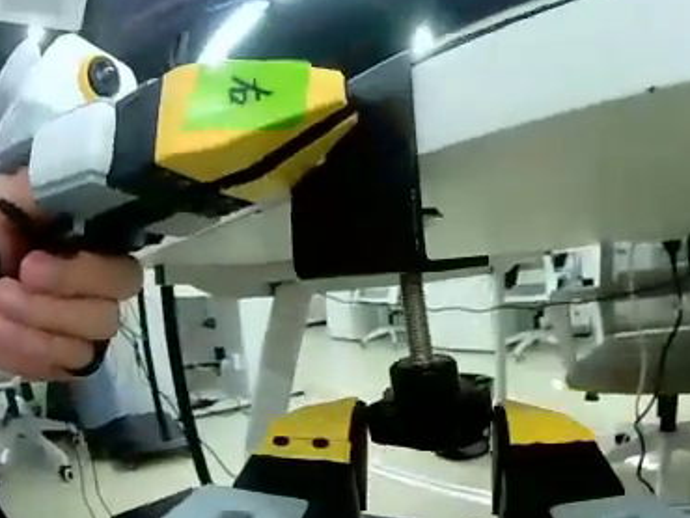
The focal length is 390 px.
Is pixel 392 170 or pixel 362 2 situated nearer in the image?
pixel 392 170

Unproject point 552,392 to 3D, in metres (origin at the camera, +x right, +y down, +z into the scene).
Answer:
(1.042, 0.736, 1.778)

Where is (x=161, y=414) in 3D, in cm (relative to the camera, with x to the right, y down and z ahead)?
(-82.0, 67.3, 148.0)

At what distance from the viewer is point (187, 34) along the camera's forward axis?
79.7 centimetres

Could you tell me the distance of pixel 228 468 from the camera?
135.3cm

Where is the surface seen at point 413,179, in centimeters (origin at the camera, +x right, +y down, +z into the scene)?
(1.5, -1.8, 8.7)

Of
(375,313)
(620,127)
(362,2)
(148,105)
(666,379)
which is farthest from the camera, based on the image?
(375,313)

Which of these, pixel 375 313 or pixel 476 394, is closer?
pixel 476 394

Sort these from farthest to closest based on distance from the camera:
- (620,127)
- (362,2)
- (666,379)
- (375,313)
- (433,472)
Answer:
(375,313), (362,2), (433,472), (666,379), (620,127)

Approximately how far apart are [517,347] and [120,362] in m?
2.64

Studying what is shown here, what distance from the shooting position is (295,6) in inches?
113.43

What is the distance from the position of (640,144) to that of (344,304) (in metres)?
3.66

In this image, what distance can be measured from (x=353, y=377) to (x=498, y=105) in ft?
9.05

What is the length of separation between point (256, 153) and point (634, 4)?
0.09 metres

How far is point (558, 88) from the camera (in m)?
0.06

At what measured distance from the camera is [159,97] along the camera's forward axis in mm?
83

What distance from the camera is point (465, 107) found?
0.08 metres

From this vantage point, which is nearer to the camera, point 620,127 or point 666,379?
point 620,127

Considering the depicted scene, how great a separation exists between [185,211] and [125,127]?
3.8 centimetres

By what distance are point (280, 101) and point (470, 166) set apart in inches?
1.93

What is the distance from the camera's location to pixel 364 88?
9.5 centimetres

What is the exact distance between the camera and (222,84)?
8.1cm

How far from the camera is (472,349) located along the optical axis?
117.64 inches
